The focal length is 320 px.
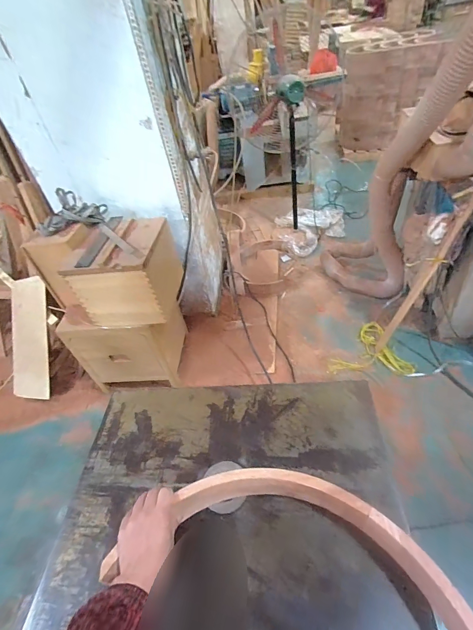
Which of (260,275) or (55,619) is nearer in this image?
(55,619)

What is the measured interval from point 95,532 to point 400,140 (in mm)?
1669

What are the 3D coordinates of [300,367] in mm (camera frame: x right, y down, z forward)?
(363, 295, 1791)

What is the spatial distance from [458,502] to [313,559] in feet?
3.958

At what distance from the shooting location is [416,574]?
0.443m

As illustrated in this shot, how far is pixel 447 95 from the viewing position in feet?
3.364

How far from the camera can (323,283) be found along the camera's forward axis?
234.3 cm

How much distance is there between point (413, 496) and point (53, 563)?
143.2 centimetres

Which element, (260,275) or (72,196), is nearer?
(72,196)

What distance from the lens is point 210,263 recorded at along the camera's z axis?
1.939 m

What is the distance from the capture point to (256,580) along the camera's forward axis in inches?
20.43

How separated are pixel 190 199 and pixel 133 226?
34.7cm

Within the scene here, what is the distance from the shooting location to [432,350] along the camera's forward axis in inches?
66.07

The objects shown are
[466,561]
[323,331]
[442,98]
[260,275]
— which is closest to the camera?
[442,98]

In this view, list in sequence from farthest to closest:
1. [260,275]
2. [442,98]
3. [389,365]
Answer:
[260,275] → [389,365] → [442,98]

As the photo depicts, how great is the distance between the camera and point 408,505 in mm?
1388

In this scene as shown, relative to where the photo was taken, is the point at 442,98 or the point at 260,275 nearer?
the point at 442,98

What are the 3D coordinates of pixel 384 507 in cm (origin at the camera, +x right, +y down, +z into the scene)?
(26.3, 34.3, 56.5)

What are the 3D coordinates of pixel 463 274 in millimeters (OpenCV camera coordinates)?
(1061, -188, 1483)

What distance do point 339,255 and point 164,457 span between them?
2083mm

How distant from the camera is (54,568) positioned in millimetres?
571

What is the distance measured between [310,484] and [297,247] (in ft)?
7.185

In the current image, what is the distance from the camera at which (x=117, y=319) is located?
149.3 centimetres
